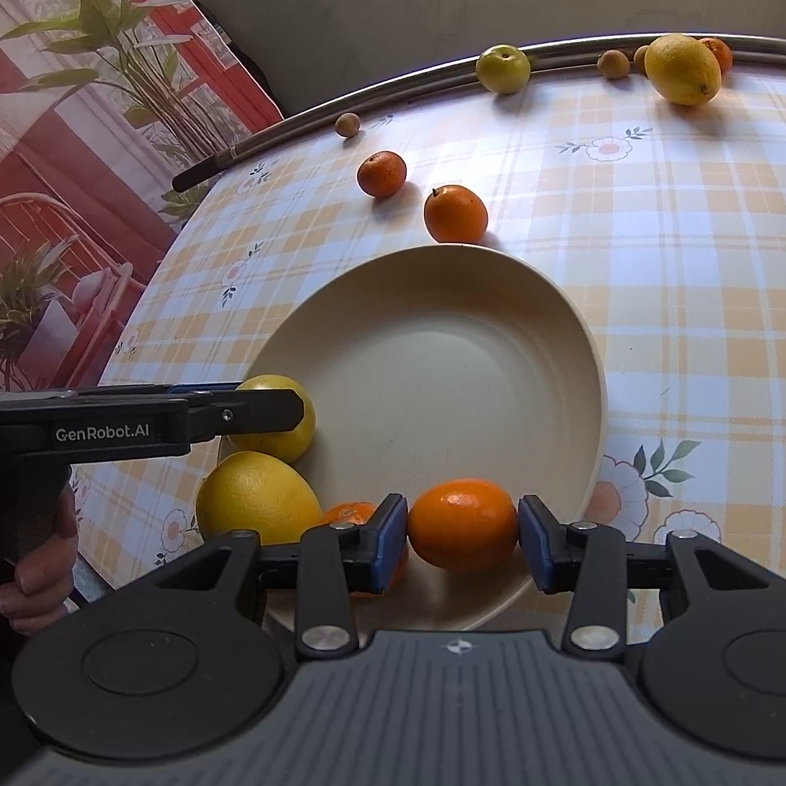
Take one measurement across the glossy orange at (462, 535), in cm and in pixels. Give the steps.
Real size ≈ 2.8 cm
Endpoints: (462, 478), (462, 574)
Size in pixels = 574 − 478 = 96 px
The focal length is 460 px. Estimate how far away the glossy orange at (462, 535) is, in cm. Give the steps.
Depth = focal length × real size / size in pixels = 460 × 2.8 / 96 = 13.4 cm
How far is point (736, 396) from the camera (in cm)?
16.6
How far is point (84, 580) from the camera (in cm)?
27.2
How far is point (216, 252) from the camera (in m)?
0.401
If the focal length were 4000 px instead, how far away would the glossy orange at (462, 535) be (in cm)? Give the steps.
Depth = focal length × real size / size in pixels = 4000 × 2.8 / 96 = 116.7 cm
